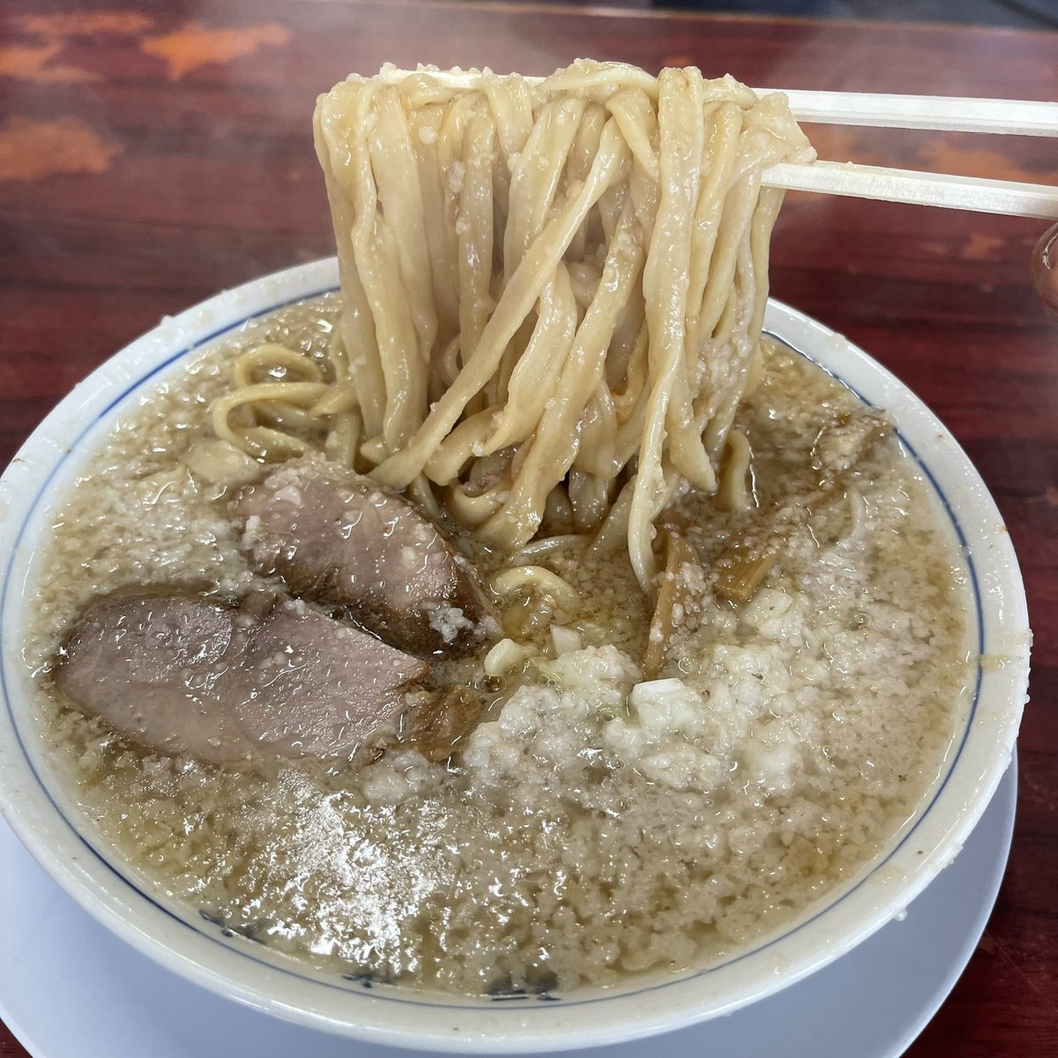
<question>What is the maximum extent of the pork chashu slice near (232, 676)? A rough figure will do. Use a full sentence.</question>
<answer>The actual length of the pork chashu slice near (232, 676) is close to 7cm.</answer>
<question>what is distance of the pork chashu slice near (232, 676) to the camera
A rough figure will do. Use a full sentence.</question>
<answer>The camera is separated from the pork chashu slice near (232, 676) by 26cm.</answer>
